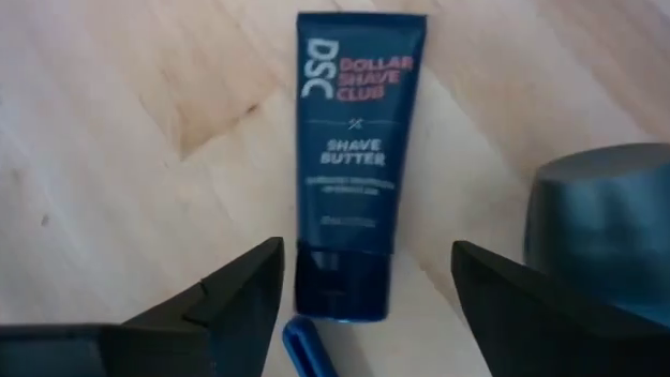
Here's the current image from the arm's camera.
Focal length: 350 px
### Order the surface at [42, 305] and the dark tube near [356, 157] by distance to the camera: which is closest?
The dark tube near [356, 157] is nearer.

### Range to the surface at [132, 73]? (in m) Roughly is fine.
Approximately 0.14 m.

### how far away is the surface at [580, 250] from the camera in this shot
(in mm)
Roughly 86 mm from the viewpoint.

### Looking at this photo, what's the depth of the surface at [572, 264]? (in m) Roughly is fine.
Close to 0.09 m.

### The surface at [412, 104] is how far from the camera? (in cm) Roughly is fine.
Looks like 12 cm.

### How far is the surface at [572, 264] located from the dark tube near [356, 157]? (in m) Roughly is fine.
Around 0.07 m, point to point.

